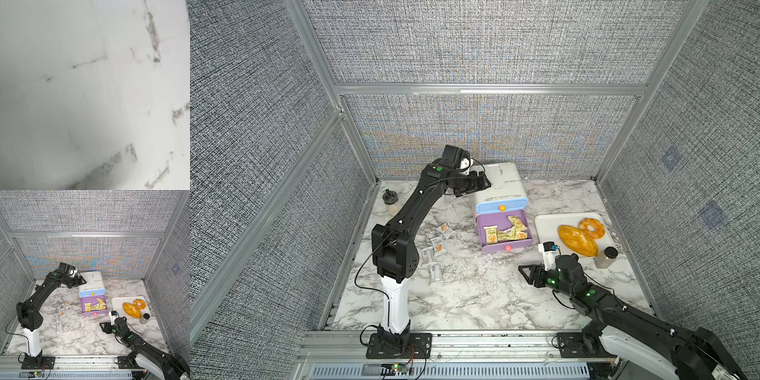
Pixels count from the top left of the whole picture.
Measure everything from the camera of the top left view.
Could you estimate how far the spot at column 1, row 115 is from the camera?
7.7 centimeters.

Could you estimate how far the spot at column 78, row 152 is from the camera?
9.5 centimeters.

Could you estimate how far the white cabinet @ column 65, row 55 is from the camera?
9.7 centimeters.

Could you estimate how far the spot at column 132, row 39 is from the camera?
13.0 centimeters.

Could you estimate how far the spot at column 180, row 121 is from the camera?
15.9 centimeters.

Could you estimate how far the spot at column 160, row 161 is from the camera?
13.6 centimeters.

